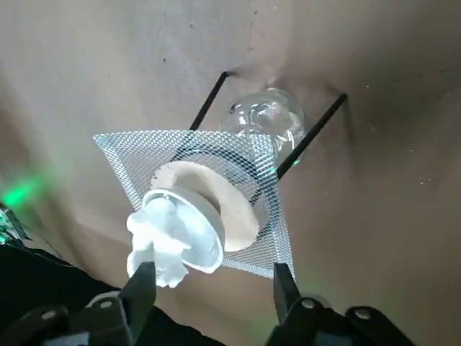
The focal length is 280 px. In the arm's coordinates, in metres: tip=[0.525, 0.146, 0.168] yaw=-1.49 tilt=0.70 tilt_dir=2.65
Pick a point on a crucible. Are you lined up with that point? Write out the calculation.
Crucible: at (204, 229)
Where the gripper would land if lowered vertically: (225, 255)
Offset right in the picture ~ -0.014 m
Offset up in the picture ~ 0.015 m
Picture right, in the arm's axes = (cos(yaw), sin(yaw)) = (cos(-1.49), sin(-1.49)) = (0.081, -0.997)
Picture up, in the arm's axes = (-sin(yaw), cos(yaw)) = (0.997, 0.081)
Move = offset right * picture right + offset up * picture up = -0.014 * (0.081, -0.997) + 0.015 * (0.997, 0.081) = (0.014, 0.015) m
Target = tip + move = (0.525, 0.146) + (0.014, 0.015) = (0.539, 0.161) m
Distance to move = sqrt(0.014**2 + 0.015**2) = 0.021 m
Lined up (within 0.02 m)? 0.021 >= 0.02, so no
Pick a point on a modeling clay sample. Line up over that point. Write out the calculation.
Modeling clay sample: at (160, 246)
Where the gripper would land if lowered vertically: (225, 255)
Offset right in the picture ~ -0.031 m
Offset up in the picture ~ 0.013 m
Picture right, in the arm's axes = (cos(yaw), sin(yaw)) = (cos(-1.49), sin(-1.49)) = (0.081, -0.997)
Picture up, in the arm's axes = (-sin(yaw), cos(yaw)) = (0.997, 0.081)
Move = offset right * picture right + offset up * picture up = -0.031 * (0.081, -0.997) + 0.013 * (0.997, 0.081) = (0.010, 0.032) m
Target = tip + move = (0.525, 0.146) + (0.010, 0.032) = (0.535, 0.178) m
Distance to move = sqrt(0.010**2 + 0.032**2) = 0.034 m
Lined up before moving (within 0.02 m)? 0.034 >= 0.02, so no
